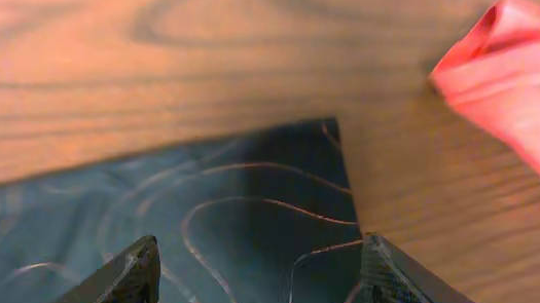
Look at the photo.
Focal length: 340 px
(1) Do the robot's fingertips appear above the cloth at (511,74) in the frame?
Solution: no
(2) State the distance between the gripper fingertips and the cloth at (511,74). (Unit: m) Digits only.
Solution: 0.143
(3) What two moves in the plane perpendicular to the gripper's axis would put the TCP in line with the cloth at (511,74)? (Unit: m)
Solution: 0.114 right, 0.036 up
